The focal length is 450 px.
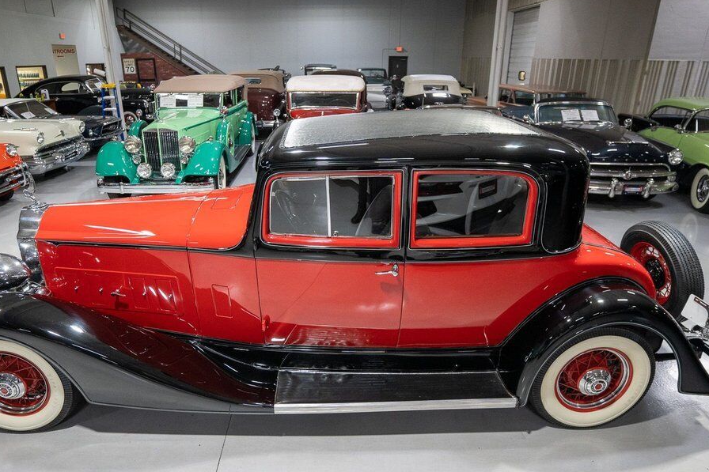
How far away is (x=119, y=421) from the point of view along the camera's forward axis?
258cm

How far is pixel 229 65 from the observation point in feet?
70.9

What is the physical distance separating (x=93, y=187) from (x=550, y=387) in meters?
7.66

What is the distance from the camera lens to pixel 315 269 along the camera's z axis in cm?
238

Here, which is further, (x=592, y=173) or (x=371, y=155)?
(x=592, y=173)

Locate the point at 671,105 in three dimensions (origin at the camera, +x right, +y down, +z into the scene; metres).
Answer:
(5.55, -2.30, 8.17)

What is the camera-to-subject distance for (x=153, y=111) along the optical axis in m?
8.20

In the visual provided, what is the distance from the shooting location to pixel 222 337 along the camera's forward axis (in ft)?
8.70

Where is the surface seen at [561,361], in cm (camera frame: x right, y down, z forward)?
(111, 68, 249)

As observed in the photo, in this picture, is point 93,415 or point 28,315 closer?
point 28,315

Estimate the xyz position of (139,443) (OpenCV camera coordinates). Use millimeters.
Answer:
(-1206, 1163, 2446)

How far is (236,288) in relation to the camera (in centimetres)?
247

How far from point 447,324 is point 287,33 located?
70.8ft

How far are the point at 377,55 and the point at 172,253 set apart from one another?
21.6 m

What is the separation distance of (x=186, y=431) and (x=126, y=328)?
689 millimetres

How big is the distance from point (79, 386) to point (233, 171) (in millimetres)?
6197

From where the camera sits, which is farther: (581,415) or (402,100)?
(402,100)

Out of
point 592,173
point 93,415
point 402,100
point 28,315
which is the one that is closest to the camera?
point 28,315

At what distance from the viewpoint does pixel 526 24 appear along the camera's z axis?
17560 millimetres

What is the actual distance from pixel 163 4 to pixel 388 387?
23587 millimetres

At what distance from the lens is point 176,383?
2.27 meters

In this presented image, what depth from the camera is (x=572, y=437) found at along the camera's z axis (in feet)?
8.67

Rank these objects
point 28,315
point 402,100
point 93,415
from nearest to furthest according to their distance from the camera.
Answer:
point 28,315, point 93,415, point 402,100
